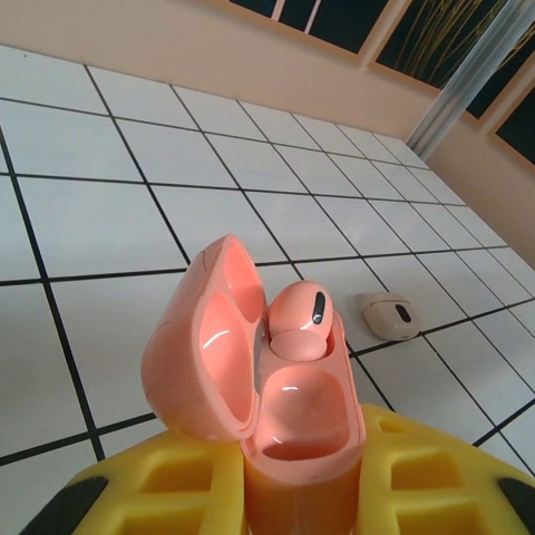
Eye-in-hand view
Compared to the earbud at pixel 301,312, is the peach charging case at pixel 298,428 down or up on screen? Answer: down
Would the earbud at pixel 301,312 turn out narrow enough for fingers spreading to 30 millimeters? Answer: yes
